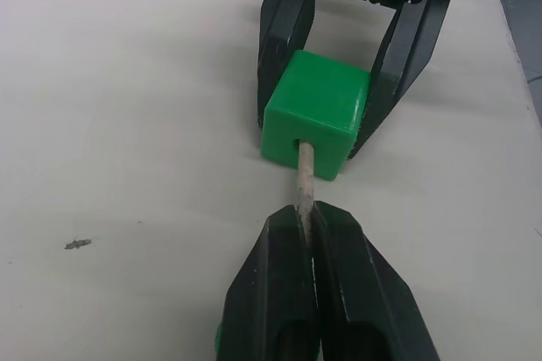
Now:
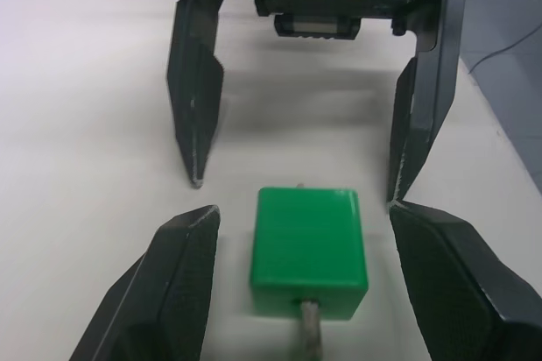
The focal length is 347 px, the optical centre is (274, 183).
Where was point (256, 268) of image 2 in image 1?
moved
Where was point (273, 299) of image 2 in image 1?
moved
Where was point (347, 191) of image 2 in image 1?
moved
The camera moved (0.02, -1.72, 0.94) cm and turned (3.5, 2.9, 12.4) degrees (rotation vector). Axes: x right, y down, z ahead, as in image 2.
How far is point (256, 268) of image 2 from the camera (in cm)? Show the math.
Same point in image 1: it moved, so can't triangulate
Depth: about 8.3 cm
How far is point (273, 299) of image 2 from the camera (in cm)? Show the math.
Same point in image 1: it moved, so can't triangulate
Depth: about 8.7 cm
